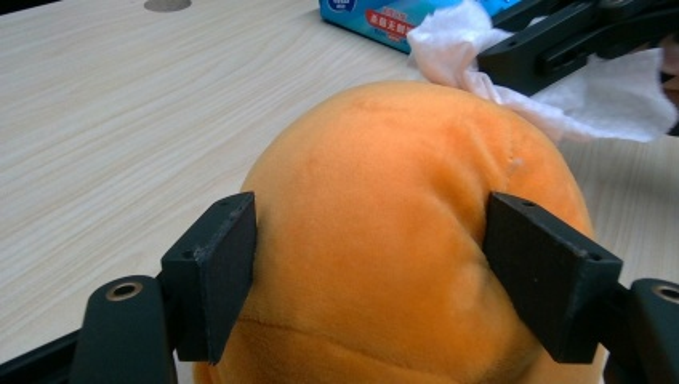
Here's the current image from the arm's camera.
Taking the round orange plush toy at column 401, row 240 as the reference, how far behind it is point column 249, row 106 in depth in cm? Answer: approximately 17.5 cm
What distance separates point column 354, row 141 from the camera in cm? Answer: approximately 9.7 cm
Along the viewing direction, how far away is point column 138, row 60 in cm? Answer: approximately 29.8 cm
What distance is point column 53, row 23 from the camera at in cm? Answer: approximately 33.5 cm
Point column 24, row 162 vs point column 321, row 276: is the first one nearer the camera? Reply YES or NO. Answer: NO
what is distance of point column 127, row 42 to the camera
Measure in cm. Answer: approximately 31.8 cm
